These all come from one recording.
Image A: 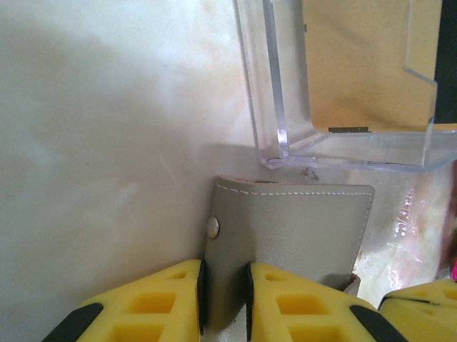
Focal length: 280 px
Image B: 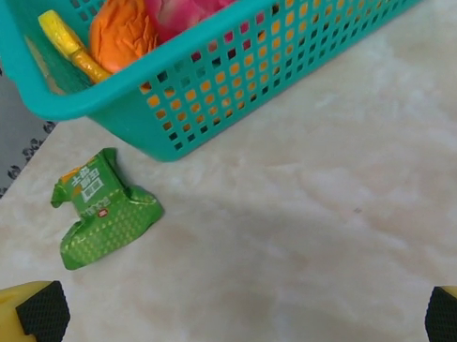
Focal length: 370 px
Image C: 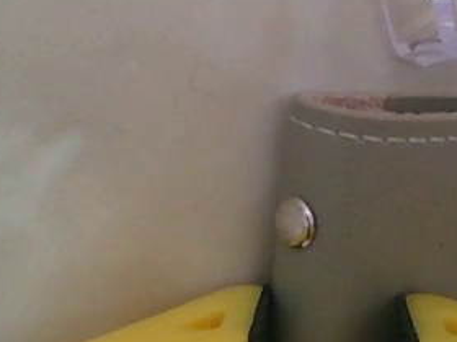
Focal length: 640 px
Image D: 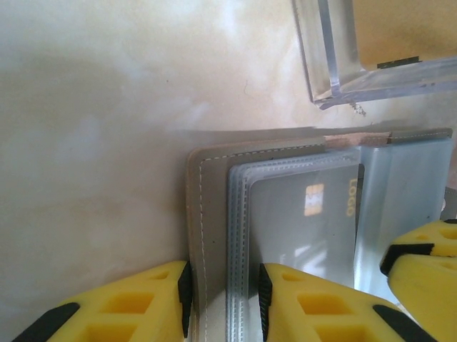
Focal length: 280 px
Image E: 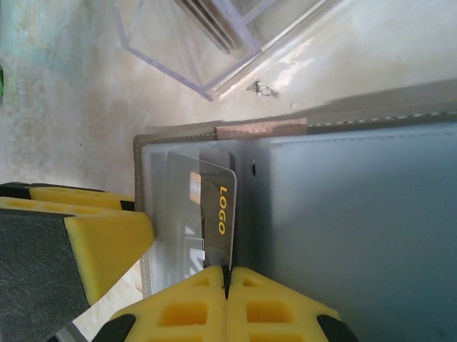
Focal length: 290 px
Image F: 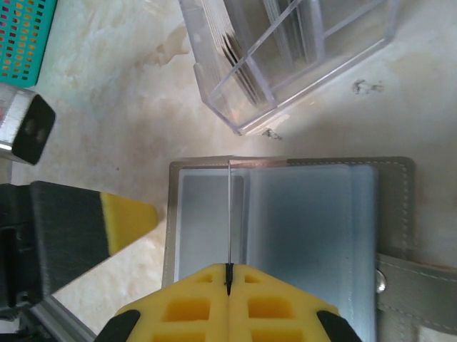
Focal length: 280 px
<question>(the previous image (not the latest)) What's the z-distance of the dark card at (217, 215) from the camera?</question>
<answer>4 inches</answer>
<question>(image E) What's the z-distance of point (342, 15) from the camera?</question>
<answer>3 inches</answer>
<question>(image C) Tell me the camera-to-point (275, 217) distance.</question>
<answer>4 inches</answer>
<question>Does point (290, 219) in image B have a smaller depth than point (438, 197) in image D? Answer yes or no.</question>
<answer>no</answer>
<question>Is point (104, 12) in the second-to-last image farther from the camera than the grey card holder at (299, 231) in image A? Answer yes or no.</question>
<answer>yes</answer>
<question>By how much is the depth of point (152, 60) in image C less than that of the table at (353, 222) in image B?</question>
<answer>5 inches</answer>
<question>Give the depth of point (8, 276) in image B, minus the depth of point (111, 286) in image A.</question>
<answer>7 inches</answer>
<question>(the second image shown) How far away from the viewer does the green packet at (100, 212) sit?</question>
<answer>10 inches</answer>
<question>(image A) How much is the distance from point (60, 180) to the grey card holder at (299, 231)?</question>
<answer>3 inches</answer>
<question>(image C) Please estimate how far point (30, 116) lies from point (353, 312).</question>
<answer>2 inches</answer>
